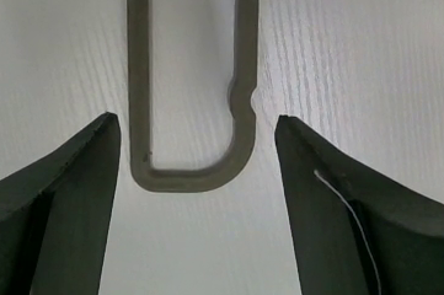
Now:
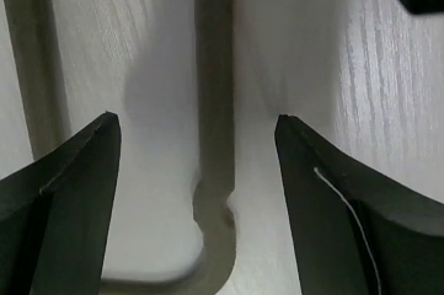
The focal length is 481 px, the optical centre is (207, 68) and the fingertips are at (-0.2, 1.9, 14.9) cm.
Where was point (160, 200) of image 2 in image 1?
[204, 96]
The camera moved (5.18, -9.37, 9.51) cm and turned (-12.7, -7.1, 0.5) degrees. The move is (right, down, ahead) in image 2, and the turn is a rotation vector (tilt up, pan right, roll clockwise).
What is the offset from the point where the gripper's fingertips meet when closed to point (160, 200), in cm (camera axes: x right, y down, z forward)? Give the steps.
In image 1: (204, 96)
Lens distortion: small
Corrected for the turn = (204, 96) rotated by (12.7, 7.1, -0.5) degrees = (264, -12)
Shift in y = -12 - 200 = -212 px
Pixels from centre = -12 - 68 = -80 px
Depth = (focal length * move down - pixels from centre * move ahead) / shift = (481 * (-9.37) - (-80) * 9.51) / (-212) = (-4506.97 - (-760.8)) / (-212) = -3746.17 / (-212) = 17.7 cm
Right of the camera = (x - centre x) * depth / focal length = (160 - 207) * 17.7 / 481 = -1.7 cm
Down from the camera = (y - centre y) * depth / focal length = (200 - 68) * 17.7 / 481 = 4.9 cm
From the fingertips = (right, down, depth) - fingertips = (-1.7, 4.9, 17.7) - (-0.2, 1.9, 14.9) = (-1.5, 3.0, 2.8) cm
Is that point where the fingertips would close? no
